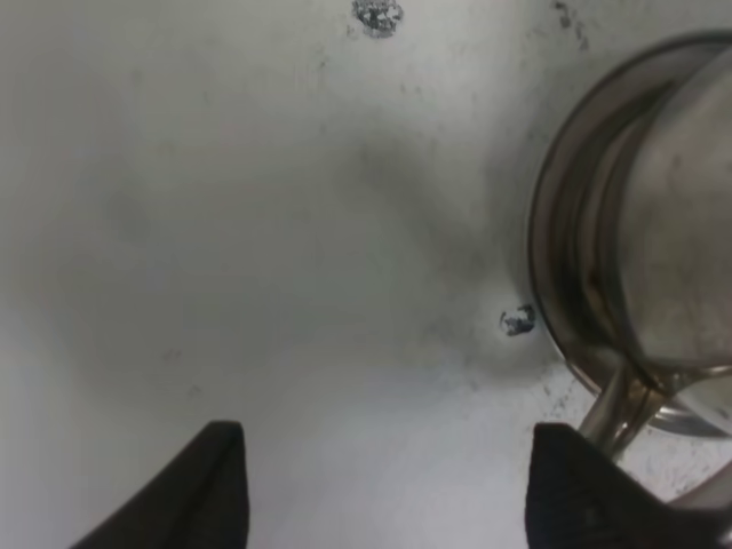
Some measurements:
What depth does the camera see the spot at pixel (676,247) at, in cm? 12.6
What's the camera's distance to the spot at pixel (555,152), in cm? 16.4
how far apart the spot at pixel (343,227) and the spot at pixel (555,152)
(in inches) 2.1
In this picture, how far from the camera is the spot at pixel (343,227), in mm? 162
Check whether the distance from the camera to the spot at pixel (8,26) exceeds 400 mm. no
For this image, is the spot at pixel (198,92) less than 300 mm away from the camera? yes
